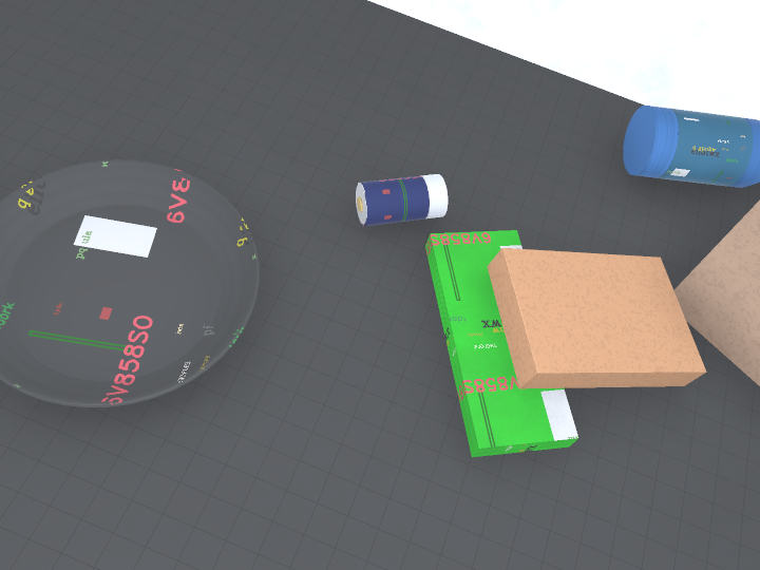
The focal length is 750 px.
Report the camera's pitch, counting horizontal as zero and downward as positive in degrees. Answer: 57
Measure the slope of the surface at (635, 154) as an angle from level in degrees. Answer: 90
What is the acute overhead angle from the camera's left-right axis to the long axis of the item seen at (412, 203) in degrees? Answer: 15
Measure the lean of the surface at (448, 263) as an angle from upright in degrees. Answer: 90
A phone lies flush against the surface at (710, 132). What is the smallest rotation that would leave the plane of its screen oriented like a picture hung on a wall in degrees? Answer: 73
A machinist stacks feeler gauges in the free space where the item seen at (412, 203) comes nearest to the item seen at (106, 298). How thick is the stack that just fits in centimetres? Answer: 7
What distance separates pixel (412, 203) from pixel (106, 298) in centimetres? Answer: 18
